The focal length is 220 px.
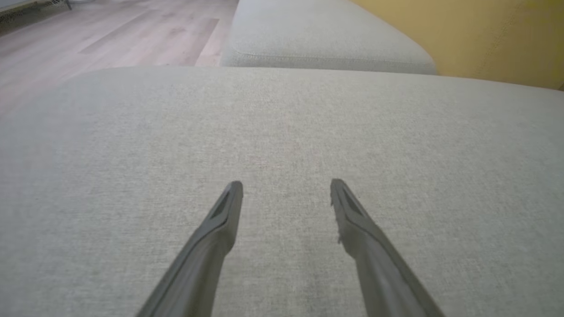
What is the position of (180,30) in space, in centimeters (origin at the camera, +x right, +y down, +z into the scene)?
(-77.1, -97.4, 170.8)

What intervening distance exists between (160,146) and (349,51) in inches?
19.25

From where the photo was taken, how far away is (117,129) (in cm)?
21.2

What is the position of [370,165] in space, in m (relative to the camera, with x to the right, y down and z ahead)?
(0.074, 0.006, 0.186)

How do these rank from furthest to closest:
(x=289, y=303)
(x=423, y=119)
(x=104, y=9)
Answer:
1. (x=104, y=9)
2. (x=423, y=119)
3. (x=289, y=303)

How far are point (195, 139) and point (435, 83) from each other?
0.348 metres

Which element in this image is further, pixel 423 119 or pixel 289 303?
pixel 423 119

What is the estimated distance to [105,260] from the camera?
126 millimetres

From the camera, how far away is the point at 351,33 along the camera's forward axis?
571mm

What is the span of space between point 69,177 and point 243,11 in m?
0.774

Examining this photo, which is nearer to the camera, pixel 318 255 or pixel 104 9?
pixel 318 255

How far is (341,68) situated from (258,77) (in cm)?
29.5

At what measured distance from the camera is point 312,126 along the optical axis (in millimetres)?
222

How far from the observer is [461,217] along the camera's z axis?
0.155m

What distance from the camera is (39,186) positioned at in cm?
16.1

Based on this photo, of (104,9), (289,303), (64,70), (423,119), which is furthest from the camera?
(104,9)

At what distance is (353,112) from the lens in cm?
24.5

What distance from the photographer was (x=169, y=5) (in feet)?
7.733

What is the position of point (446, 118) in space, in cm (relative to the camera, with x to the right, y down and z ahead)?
(18.5, -4.6, 24.6)

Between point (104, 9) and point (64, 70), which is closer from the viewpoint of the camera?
point (64, 70)

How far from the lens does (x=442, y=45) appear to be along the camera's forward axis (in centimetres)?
60.0

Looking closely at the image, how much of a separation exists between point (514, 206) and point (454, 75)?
0.549 metres

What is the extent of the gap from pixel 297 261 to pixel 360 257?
0.066 metres
